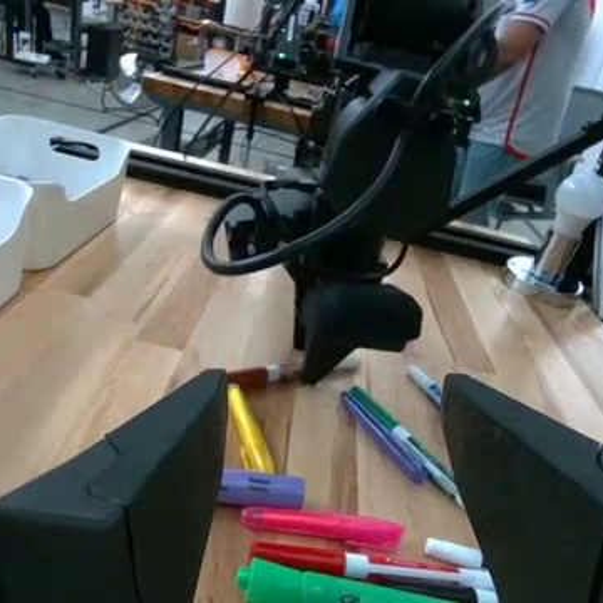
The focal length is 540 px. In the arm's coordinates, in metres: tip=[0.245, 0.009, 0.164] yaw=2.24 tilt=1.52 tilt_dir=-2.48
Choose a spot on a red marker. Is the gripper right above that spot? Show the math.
Red marker: pixel (354, 566)
Going straight down, the gripper lands: below the picture
Gap right in the picture ≈ 0.051 m
Gap up in the picture ≈ 0.100 m
Picture right, in the arm's axes = (cos(yaw), sin(yaw)) = (cos(2.24), sin(2.24)) = (-0.620, 0.784)
Picture up, in the arm's axes = (-sin(yaw), cos(yaw)) = (-0.784, -0.620)
Move = gap right × picture right + gap up × picture up = 0.051 × (-0.620, 0.784) + 0.100 × (-0.784, -0.620) = (-0.110, -0.022) m
New position = tip + move = (0.245, 0.009) + (-0.110, -0.022) = (0.135, -0.013) m
Distance to move = √((-0.110)² + (-0.022)²) = 0.112 m
Lined up (within 0.02 m)? 0.112 ≥ 0.02, so no
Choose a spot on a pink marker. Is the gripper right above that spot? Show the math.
Pink marker: pixel (365, 533)
Going straight down, the gripper lands: below the picture
Gap right in the picture ≈ 0.059 m
Gap up in the picture ≈ 0.123 m
Picture right, in the arm's axes = (cos(yaw), sin(yaw)) = (cos(2.24), sin(2.24)) = (-0.620, 0.784)
Picture up, in the arm's axes = (-sin(yaw), cos(yaw)) = (-0.784, -0.620)
Move = gap right × picture right + gap up × picture up = 0.059 × (-0.620, 0.784) + 0.123 × (-0.784, -0.620) = (-0.133, -0.030) m
New position = tip + move = (0.245, 0.009) + (-0.133, -0.030) = (0.112, -0.021) m
Distance to move = √((-0.133)² + (-0.030)²) = 0.136 m
Lined up (within 0.02 m)? 0.136 ≥ 0.02, so no
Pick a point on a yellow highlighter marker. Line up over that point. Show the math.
Yellow highlighter marker: pixel (257, 461)
Going straight down, the gripper lands: below the picture
Gap right in the picture ≈ -0.003 m
Gap up in the picture ≈ 0.162 m
Picture right, in the arm's axes = (cos(yaw), sin(yaw)) = (cos(2.24), sin(2.24)) = (-0.620, 0.784)
Picture up, in the arm's axes = (-sin(yaw), cos(yaw)) = (-0.784, -0.620)
Move = gap right × picture right + gap up × picture up = -0.003 × (-0.620, 0.784) + 0.162 × (-0.784, -0.620) = (-0.125, -0.103) m
New position = tip + move = (0.245, 0.009) + (-0.125, -0.103) = (0.120, -0.094) m
Distance to move = √((-0.125)² + (-0.103)²) = 0.162 m
Lined up before the move (within 0.02 m)? 0.162 ≥ 0.02, so no
